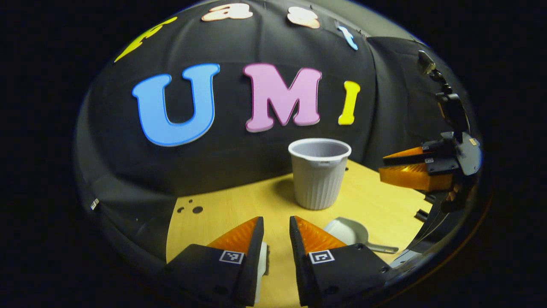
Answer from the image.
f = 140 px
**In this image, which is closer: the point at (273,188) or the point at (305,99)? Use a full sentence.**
Comparing how far the point at (273,188) and the point at (305,99) are from the camera, the nearer is the point at (305,99).

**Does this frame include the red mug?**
No.

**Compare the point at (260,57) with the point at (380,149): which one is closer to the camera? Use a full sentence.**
The nearer to the camera, of the point at (260,57) and the point at (380,149), is the point at (260,57).

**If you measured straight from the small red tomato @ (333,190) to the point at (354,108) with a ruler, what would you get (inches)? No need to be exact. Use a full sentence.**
This photo doesn't show any small red tomato.

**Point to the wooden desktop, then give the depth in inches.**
(222,205), 19 inches

